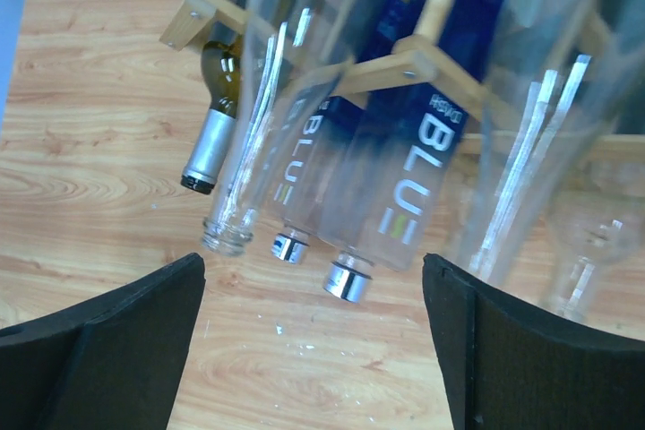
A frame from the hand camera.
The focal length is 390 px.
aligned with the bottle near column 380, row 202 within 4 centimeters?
nope
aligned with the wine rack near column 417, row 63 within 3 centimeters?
nope
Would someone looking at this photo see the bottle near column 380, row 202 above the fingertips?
yep
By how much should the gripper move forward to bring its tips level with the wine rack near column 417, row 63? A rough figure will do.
approx. 12 centimeters
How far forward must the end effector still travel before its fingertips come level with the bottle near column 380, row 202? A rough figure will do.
approx. 10 centimeters
